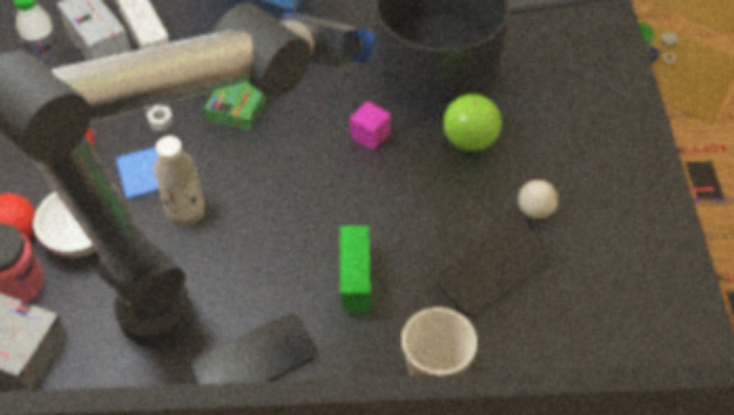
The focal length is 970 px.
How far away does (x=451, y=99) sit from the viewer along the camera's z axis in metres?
1.48

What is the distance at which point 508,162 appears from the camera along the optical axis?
1412 millimetres

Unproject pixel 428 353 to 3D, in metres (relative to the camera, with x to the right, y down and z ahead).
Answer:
(0.077, 0.181, 1.216)

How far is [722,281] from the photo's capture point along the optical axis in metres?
2.34

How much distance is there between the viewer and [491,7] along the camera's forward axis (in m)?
1.52

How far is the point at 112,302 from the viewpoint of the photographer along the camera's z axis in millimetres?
1277

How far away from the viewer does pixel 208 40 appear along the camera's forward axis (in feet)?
3.22

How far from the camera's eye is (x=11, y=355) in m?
1.17

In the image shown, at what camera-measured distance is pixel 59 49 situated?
4.899 ft

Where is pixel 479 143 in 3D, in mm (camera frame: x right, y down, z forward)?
(159, -92, 1383)

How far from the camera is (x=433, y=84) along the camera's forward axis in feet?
4.75

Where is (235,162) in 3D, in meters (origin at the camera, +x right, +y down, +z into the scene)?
(-0.192, -0.067, 1.415)
